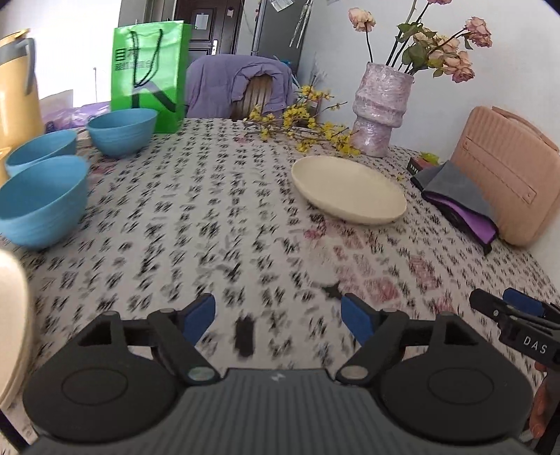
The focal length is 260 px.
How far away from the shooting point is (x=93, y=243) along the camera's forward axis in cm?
24.9

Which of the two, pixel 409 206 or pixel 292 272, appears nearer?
pixel 292 272

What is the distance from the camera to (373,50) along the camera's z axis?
1.14 meters

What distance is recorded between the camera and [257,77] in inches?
41.36

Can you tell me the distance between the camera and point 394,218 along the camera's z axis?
1.159ft

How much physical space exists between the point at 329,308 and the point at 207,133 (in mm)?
498

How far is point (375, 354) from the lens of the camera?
67 mm

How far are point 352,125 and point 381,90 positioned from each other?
1012mm

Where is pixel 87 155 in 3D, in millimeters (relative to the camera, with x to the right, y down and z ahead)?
(-392, -158, 412)

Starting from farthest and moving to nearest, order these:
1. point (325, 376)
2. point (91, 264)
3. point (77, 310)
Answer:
point (91, 264)
point (77, 310)
point (325, 376)

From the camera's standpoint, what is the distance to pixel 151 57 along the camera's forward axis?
0.42 metres

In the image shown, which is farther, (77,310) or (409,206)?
(409,206)

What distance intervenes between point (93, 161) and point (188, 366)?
1.656 ft

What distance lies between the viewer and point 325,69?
6.041 ft

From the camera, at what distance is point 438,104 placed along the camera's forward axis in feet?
2.48

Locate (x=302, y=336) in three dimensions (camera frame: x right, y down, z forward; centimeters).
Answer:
(2.0, 8.9, 21.4)

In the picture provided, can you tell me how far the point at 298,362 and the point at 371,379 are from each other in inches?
6.06

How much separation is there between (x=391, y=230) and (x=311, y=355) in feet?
0.80

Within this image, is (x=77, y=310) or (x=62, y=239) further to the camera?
(x=62, y=239)

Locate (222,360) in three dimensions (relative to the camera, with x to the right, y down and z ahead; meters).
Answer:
(-0.044, 0.100, 0.185)

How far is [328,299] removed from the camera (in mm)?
251

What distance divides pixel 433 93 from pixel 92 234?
1107 millimetres

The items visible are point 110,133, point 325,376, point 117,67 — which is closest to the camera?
point 325,376
